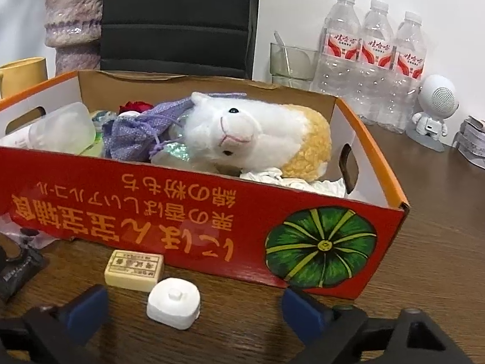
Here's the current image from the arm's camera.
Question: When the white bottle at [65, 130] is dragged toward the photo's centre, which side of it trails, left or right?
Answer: left

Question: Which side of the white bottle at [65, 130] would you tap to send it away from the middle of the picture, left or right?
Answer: right

